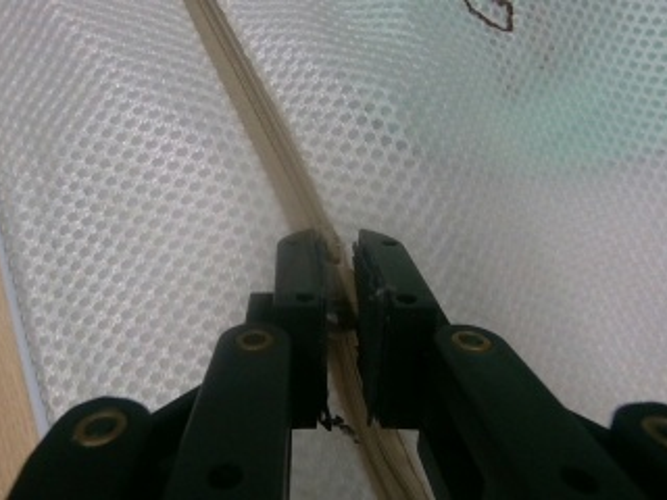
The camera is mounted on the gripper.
**For this image, determine the depth of the cream zipper strip near (267, 126). I need it in m. Digits only.**
0.132

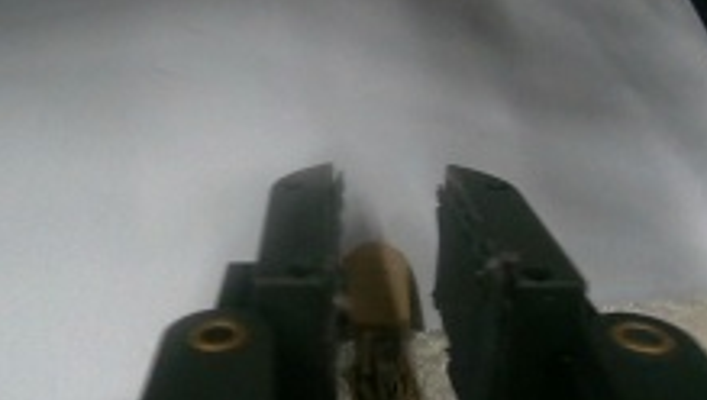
**For this image, determine the depth of the surface at (514, 101). I need it in m. Digits only.**
0.127

